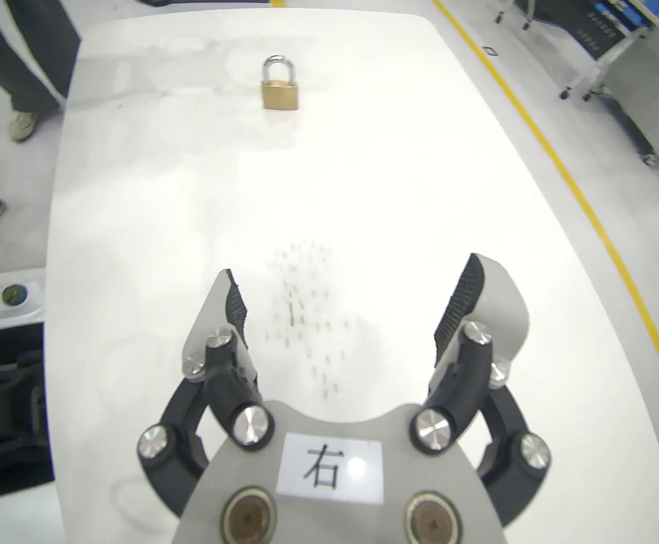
the surface at column 144, row 272/the surface at column 321, row 154 farther from lens: The surface at column 321, row 154
depth reading for the surface at column 223, row 141: 282 mm
the surface at column 530, row 459 depth (from camera): 61 mm
nearer to lens (the surface at column 379, row 194 / the surface at column 192, row 51): The surface at column 379, row 194
real distance the surface at column 223, row 141 to the surface at column 144, row 272: 167 mm
camera-to-surface at column 190, row 197 distance: 253 mm
d(the surface at column 190, row 197, the surface at column 530, row 459): 300 mm
Distance (the surface at column 192, row 51, the surface at column 321, row 154): 255 mm
